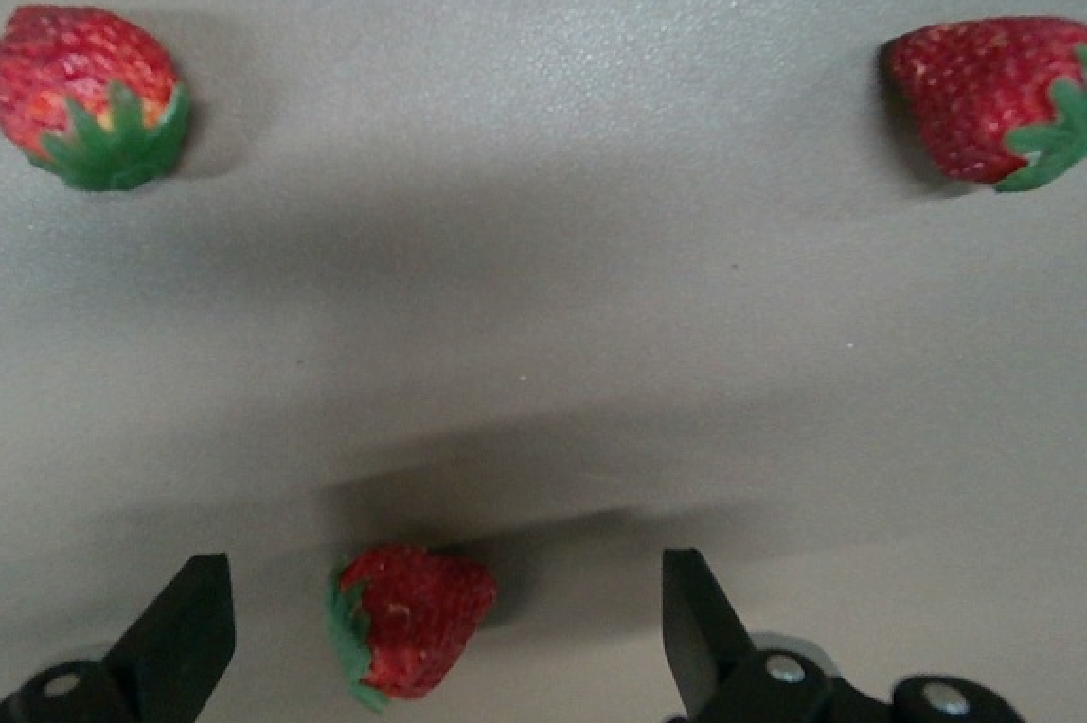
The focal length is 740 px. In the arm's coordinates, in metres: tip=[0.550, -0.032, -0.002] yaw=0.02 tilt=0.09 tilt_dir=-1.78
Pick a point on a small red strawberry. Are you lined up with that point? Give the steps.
Small red strawberry: at (998, 89)
Going straight down, the gripper lands at: (448, 566)
Gap right in the picture ≈ 0.098 m
Gap up in the picture ≈ 0.101 m
Picture right, in the arm's axes = (cos(yaw), sin(yaw)) = (cos(0.02), sin(0.02)) = (1.000, 0.020)
Picture up, in the arm's axes = (-sin(yaw), cos(yaw)) = (-0.020, 1.000)
Move = gap right × picture right + gap up × picture up = 0.098 × (1.000, 0.020) + 0.101 × (-0.020, 1.000) = (0.096, 0.103) m
Target = tip + move = (0.550, -0.032) + (0.096, 0.103) = (0.646, 0.071) m
Distance to move = √(0.096² + 0.103²) = 0.141 m
Lined up (within 0.02 m)? 0.141 ≥ 0.02, so no
